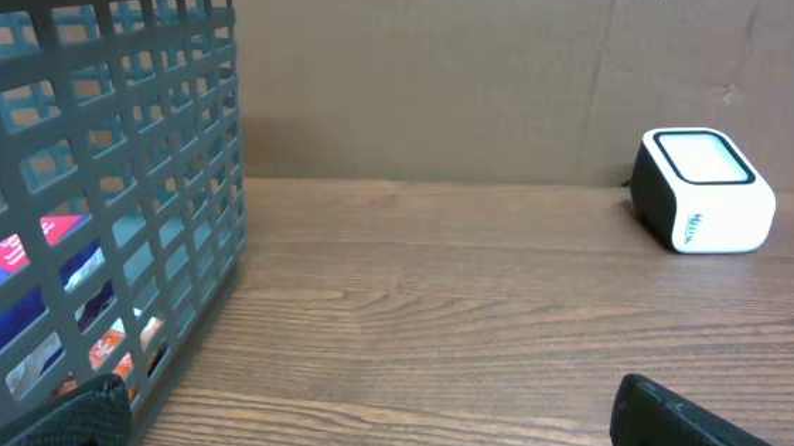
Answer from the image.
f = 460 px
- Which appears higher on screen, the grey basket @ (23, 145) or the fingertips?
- The grey basket @ (23, 145).
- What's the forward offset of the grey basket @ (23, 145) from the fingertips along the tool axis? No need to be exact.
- 82 mm.
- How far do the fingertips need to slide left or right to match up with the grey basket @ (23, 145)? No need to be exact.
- Left: 116 mm.
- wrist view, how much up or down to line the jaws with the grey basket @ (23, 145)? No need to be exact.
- Up: 32 mm.
